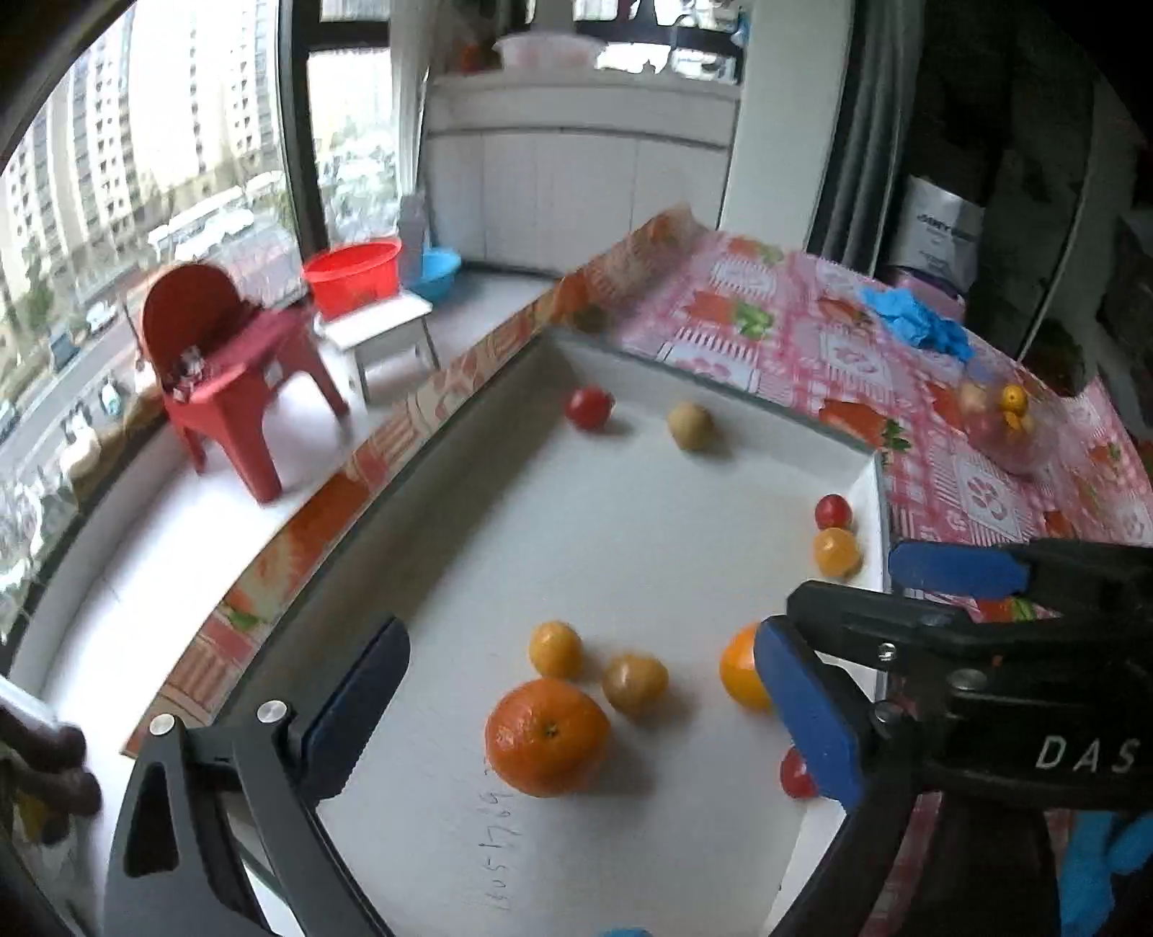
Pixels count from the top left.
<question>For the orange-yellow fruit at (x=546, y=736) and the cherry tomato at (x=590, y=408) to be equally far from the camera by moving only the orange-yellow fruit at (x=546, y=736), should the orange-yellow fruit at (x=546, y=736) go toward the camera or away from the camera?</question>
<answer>away from the camera</answer>
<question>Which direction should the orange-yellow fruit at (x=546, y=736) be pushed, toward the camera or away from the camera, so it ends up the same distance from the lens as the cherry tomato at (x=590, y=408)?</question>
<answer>away from the camera</answer>
